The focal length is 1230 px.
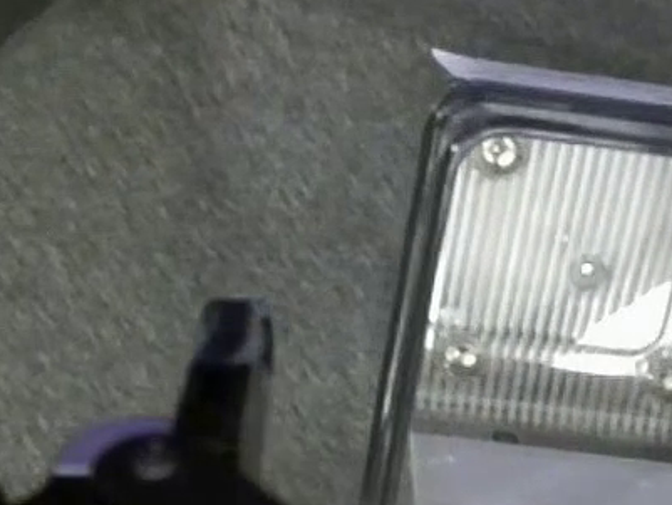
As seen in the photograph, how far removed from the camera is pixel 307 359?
0.329 metres

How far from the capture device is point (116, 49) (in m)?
0.299

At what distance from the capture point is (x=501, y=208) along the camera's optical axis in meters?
0.311

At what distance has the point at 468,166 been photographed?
1.000ft

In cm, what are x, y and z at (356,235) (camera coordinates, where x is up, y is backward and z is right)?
(0.4, -31.6, 0.5)

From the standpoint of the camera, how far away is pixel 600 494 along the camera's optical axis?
330 mm

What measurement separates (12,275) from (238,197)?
62 millimetres

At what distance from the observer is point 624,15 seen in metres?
0.297

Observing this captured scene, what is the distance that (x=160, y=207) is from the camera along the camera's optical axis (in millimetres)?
313

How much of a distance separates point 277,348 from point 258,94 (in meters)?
0.069

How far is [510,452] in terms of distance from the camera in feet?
1.104

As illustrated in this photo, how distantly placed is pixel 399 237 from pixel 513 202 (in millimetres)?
31

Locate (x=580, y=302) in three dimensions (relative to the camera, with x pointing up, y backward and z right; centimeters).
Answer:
(-1.3, -32.1, 6.4)

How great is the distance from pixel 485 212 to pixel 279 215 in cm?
5.3

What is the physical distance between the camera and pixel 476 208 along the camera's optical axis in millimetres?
311

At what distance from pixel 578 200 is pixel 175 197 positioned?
10.2cm

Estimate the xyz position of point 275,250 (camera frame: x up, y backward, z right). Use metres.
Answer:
(0.001, -0.318, -0.015)

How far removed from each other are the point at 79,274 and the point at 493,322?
0.108 metres
